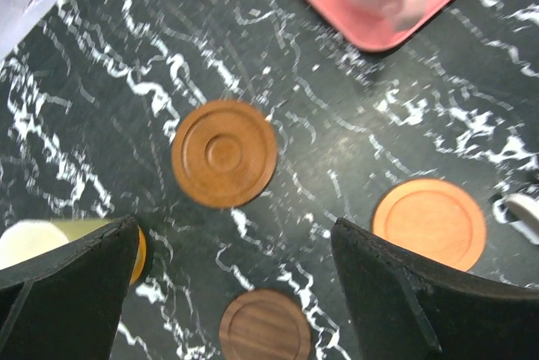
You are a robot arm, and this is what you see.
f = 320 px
1. If the camera panned left, would the pink tray at 362,25's distance from the centre of the view grow?
yes
2. Sorting detections by x descending, would the orange coaster at 428,219 come after or before an object sitting exactly at the image centre?
before
3. A puck slides from the orange coaster at 428,219 horizontally toward the left border of the image. Will it go over the image's central vertical line?
yes
